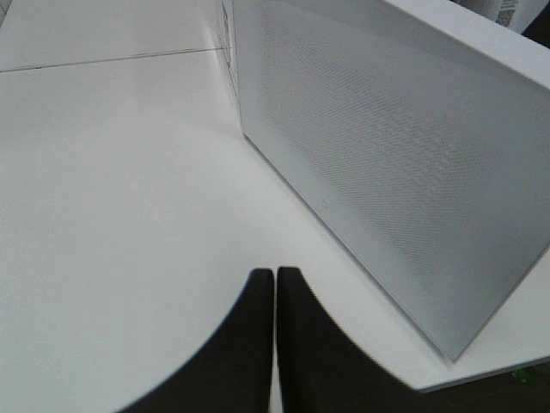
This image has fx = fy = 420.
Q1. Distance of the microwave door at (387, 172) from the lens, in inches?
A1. That's 11.5 in.

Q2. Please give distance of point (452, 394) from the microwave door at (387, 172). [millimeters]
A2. About 177 mm apart.

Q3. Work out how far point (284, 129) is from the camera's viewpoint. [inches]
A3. That's 15.9 in.

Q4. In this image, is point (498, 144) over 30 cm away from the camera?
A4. No

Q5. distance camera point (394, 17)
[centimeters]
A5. Its depth is about 23.7 cm.

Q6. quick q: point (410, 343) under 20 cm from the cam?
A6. No

